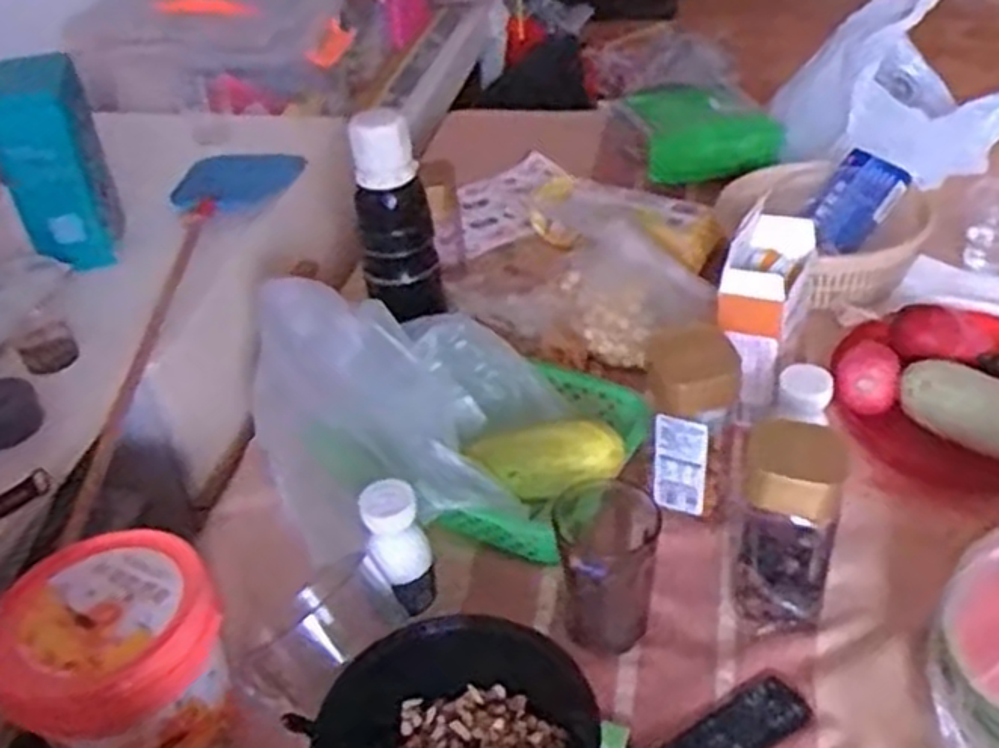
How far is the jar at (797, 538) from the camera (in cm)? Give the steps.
Edge pixels: (799, 419), (779, 629)
True size ≈ 14.6 cm
Size in pixels = √((799 − 779)² + (629 − 419)²) = 211 px
Focal length ≈ 1020 px
Depth = focal length × true size / size in pixels = 1020 × 14.6 / 211 = 70.6 cm
